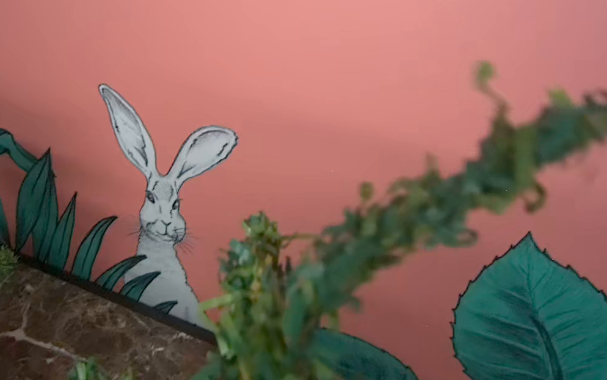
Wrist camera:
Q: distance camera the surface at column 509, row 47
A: I'd estimate 33.5 cm.
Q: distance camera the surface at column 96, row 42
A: I'd estimate 40.1 cm.
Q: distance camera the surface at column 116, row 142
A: I'd estimate 46.2 cm.
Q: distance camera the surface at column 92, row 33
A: I'd estimate 39.6 cm.
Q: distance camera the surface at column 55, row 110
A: I'd estimate 45.5 cm.
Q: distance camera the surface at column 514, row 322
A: I'd estimate 46.9 cm.
